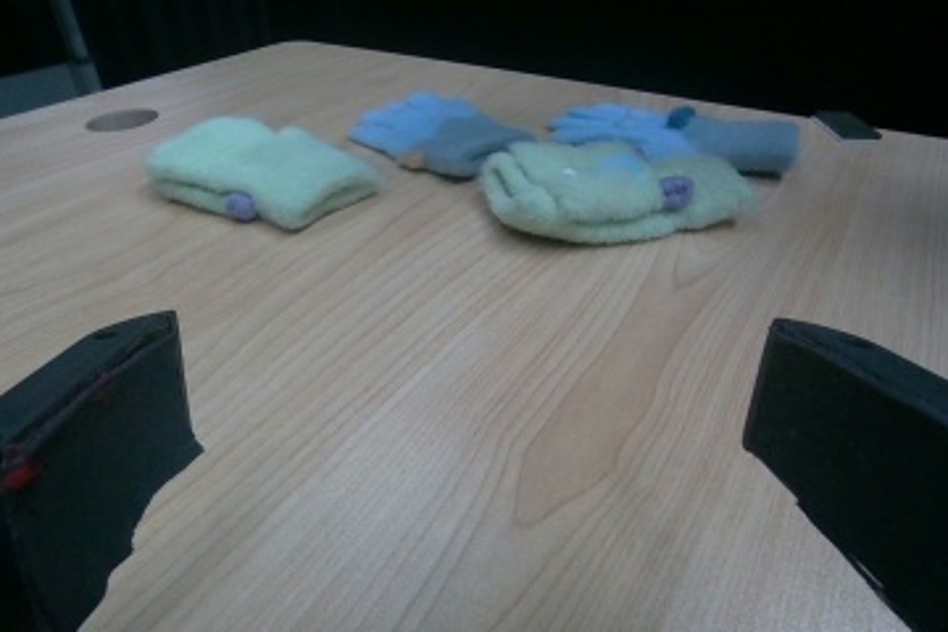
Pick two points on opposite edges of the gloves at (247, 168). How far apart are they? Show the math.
Real size ≈ 11.4 cm
Edge pixels: (157, 147), (370, 197)
Size in pixels = √((370 − 157)² + (197 − 147)²) = 219 px
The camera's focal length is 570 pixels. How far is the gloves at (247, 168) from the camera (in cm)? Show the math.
Depth = focal length × real size / size in pixels = 570 × 11.4 / 219 = 29.7 cm
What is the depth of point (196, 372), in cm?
19.3
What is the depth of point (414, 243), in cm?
25.7
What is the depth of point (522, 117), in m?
0.386
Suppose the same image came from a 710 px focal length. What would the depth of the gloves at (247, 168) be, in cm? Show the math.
Depth = focal length × real size / size in pixels = 710 × 11.4 / 219 = 37.0 cm
